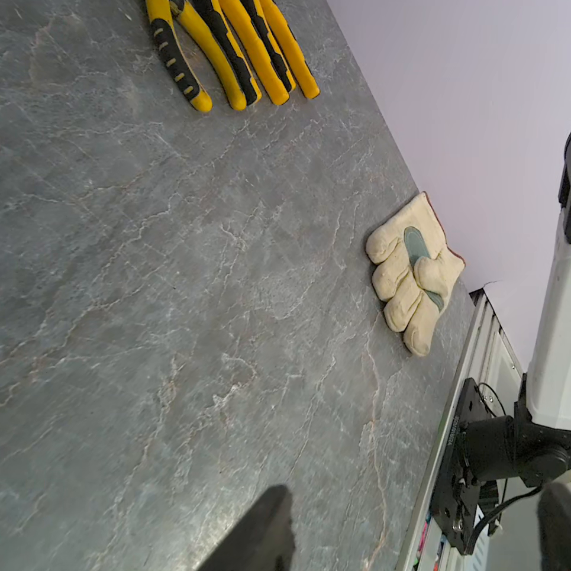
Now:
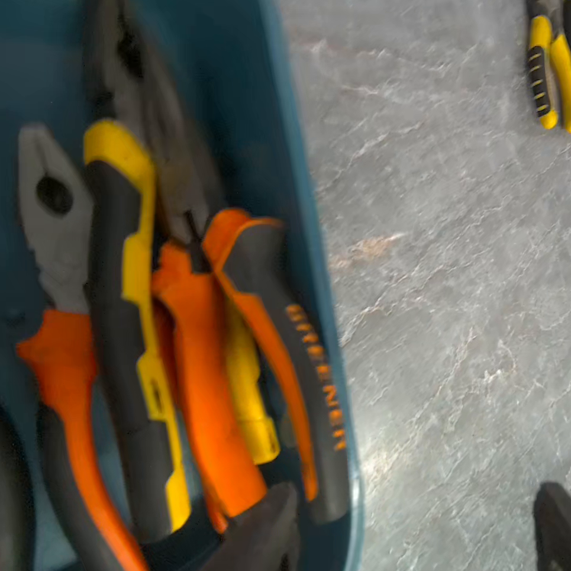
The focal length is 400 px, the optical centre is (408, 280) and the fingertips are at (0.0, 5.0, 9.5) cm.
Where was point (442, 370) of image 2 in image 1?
[142, 425]
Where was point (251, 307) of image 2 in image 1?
out of view
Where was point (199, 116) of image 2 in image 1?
out of view
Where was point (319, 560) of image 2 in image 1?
out of view
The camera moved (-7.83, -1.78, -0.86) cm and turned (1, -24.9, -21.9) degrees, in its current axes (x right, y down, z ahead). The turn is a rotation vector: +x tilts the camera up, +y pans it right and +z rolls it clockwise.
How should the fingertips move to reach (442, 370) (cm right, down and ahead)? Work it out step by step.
Same point in image 1: (142, 425)
Lens distortion: small
Corrected for the turn = (142, 425) rotated by (-1, 24.9, 21.9) degrees = (315, 345)
Disparity in x = 315 − 442 = -127 px
Pixels from centre = 315 − 408 = -93 px
Depth = (focal length × move right − pixels from centre × move ahead) / disparity = (400 × (-7.83) − (-93) × (-0.86)) / (-127) = (-3132 − 79.98) / (-127) = -3211.98 / (-127) = 25.3 cm
Right of the camera ≈ 2.2 cm
Down from the camera ≈ 5.3 cm
Offset = (right, down, depth) − fingertips = (2.2, 5.3, 25.3) − (0.0, 5.0, 9.5) = (2.2, 0.3, 15.8) cm
Between the fingers? no
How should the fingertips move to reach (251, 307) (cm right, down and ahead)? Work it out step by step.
Same point in image 1: out of view, so can't triangulate
Estimated depth ≈ 12.1 cm
Right of the camera = (x − centre x) × depth / focal length = (251 − 408) × 12.1 / 400 = -4.7 cm
Down from the camera = (y − centre y) × depth / focal length = (307 − 280) × 12.1 / 400 = 0.8 cm
Offset = (right, down, depth) − fingertips = (-4.7, 0.8, 12.1) − (0.0, 5.0, 9.5) = (-4.7, -4.2, 2.6) cm
Between the fingers? no
